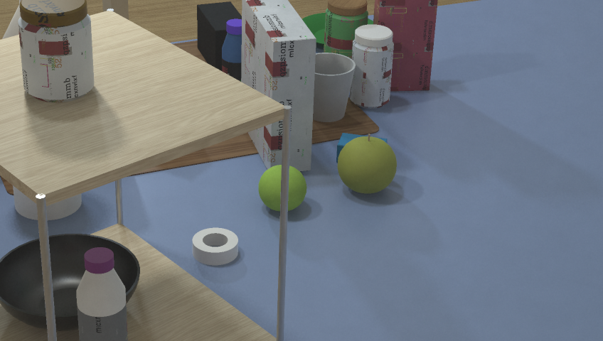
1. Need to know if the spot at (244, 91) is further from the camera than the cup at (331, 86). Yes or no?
No.
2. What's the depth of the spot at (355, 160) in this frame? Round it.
About 1.7m.
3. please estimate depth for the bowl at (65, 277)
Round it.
About 1.5m.
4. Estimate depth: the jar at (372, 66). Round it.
About 1.9m.
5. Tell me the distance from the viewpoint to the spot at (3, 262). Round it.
About 1.4m.
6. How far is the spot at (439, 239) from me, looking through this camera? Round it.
About 1.6m.
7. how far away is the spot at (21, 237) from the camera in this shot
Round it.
About 1.6m.
